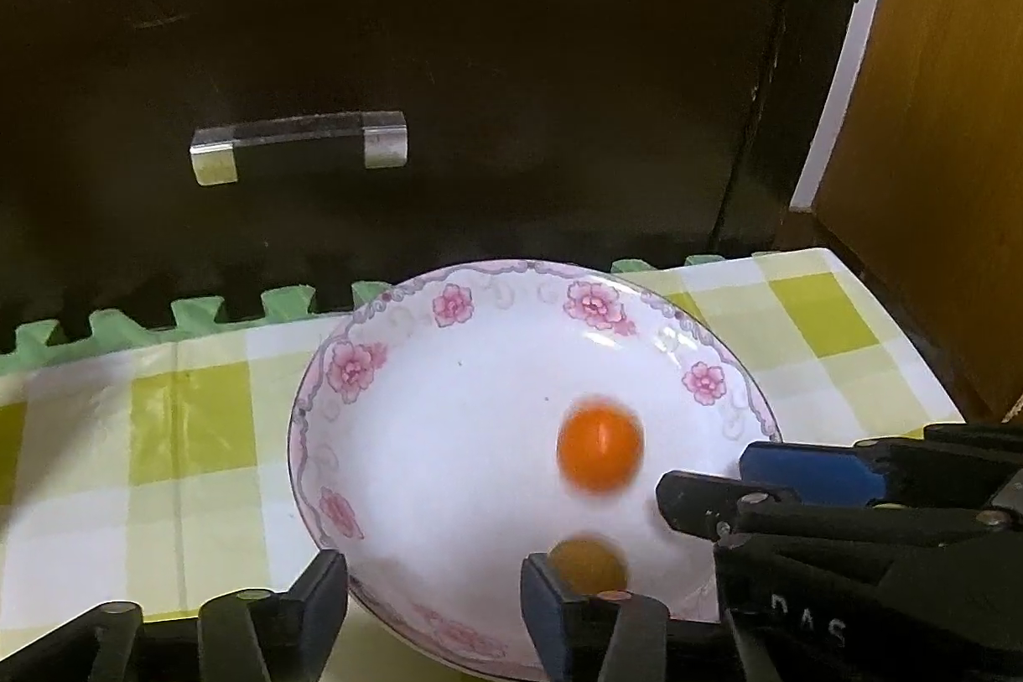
Tell me how wide the small orange fruit seen at column 599, row 448 is. Use millimeters.
About 34mm
Find the depth of the metal handle. Use millimeters.
About 233mm
From the camera, how far is the small orange fruit seen at column 599, row 448? Use millimeters.
About 232mm
